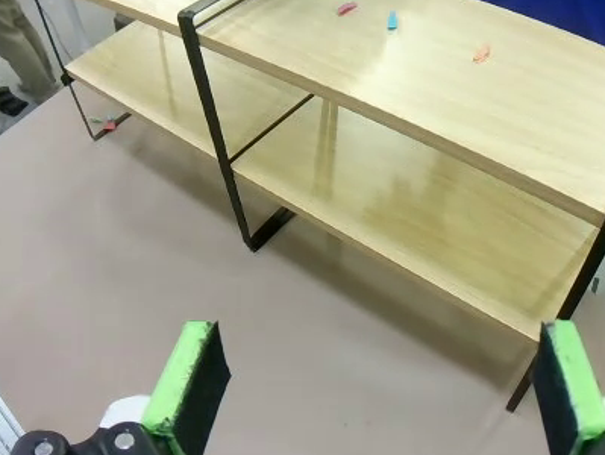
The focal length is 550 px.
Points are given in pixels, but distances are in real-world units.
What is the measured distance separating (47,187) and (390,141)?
0.606 meters

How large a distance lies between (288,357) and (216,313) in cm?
11.7

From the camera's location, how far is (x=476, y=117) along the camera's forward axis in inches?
14.99

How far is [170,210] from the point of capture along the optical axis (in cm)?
82.3

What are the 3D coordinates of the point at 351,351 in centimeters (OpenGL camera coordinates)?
(5.7, -14.9, -64.8)

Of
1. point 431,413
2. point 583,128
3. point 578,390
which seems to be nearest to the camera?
point 578,390

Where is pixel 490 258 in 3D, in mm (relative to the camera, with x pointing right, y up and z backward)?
(183, -32, -513)

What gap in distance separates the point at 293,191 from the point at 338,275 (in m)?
0.164

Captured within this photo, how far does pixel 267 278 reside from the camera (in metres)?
0.727

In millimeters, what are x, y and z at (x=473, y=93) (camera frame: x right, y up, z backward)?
(131, 103, -399)

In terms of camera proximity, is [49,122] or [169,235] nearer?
[169,235]

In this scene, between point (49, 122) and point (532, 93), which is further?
point (49, 122)

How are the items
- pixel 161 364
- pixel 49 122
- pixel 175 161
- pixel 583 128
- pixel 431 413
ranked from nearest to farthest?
1. pixel 583 128
2. pixel 431 413
3. pixel 161 364
4. pixel 175 161
5. pixel 49 122

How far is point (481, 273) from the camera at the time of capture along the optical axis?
1.655ft

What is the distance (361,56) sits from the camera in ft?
1.447

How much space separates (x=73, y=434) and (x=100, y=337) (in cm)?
13.8

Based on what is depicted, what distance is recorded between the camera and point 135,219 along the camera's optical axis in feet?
2.681

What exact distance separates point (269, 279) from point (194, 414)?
611 mm

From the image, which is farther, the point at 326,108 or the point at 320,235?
the point at 320,235

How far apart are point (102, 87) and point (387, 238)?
49.9cm

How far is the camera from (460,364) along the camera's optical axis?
616 mm

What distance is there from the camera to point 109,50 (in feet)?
2.744

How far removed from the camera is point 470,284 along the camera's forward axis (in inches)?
19.61
